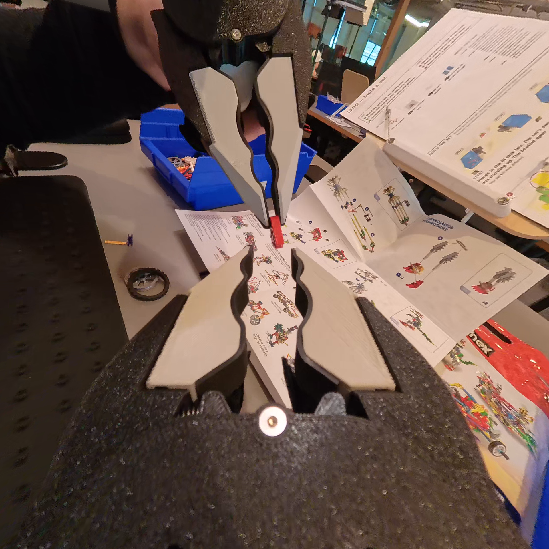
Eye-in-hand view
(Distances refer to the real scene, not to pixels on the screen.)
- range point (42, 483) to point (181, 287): 19.5 centimeters.
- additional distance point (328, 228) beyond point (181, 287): 15.8 centimeters.
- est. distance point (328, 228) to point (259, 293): 23.4 centimeters.
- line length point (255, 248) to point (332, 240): 16.6 centimeters.
